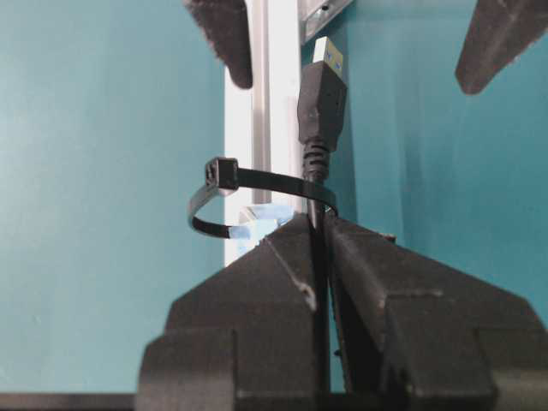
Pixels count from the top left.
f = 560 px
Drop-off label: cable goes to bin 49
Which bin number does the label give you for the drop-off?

The label says bin 49.

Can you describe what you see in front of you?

I see a black cable with a USB plug at its upper end, running down to the dark gripper parts at the bottom of the view. Part of the cable curves out in a loop to the left. Behind it are a pale vertical strip and a teal surface.

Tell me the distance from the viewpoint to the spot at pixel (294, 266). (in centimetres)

About 9.9 cm from the camera.

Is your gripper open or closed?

Closed, around the cable

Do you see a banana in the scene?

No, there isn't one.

